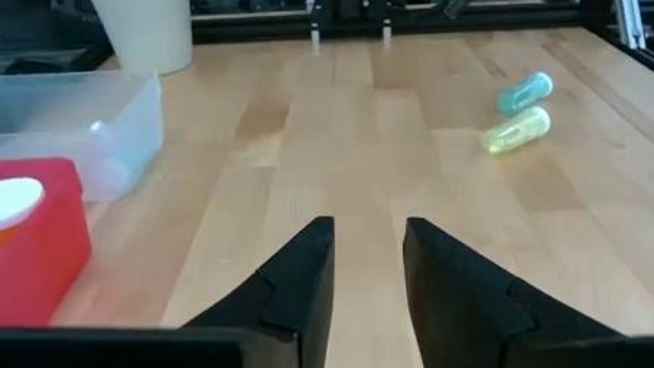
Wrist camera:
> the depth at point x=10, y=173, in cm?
Around 29.1 centimetres
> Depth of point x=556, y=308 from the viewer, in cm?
Around 6.5 centimetres
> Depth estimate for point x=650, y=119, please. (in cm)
Around 41.3 centimetres
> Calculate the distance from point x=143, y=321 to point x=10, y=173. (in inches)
Around 5.1 inches
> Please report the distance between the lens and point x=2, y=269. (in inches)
Around 8.7 inches
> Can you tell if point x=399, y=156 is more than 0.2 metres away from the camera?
Yes
